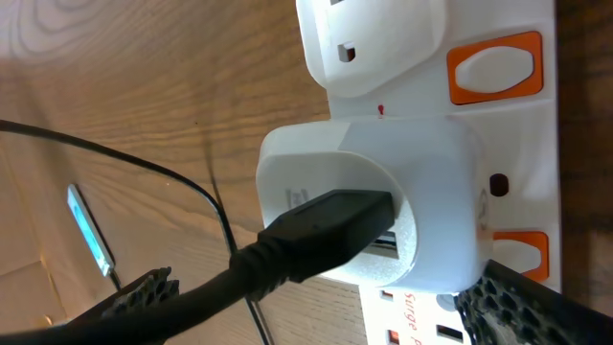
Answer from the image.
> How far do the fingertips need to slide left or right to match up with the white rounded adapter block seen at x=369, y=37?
2.0 cm to the right
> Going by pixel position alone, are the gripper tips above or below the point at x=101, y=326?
above
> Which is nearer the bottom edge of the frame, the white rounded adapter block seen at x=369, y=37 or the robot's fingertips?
the robot's fingertips
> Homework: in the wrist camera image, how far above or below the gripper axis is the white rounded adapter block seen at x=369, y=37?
6.9 cm up
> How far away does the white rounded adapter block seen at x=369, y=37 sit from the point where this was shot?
9.6 cm
